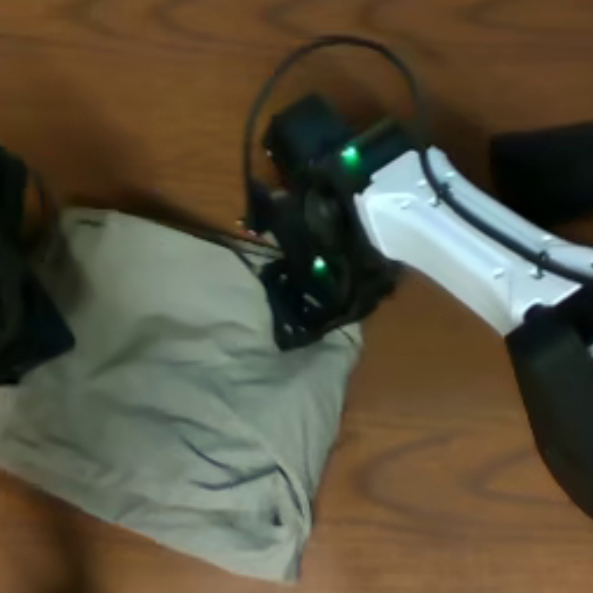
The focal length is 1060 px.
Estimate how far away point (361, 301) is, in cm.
85.9
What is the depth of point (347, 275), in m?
0.809
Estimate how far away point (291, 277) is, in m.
0.849
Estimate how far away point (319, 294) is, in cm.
83.7
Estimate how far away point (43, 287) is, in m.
0.776
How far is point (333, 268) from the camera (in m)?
0.809
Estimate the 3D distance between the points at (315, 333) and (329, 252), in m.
0.077
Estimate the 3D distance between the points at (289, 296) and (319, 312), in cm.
2.7
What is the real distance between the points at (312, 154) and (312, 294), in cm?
12.4
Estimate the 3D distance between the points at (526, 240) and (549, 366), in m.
0.093
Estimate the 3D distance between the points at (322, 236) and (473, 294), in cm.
22.2
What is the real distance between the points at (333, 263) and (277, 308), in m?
0.102
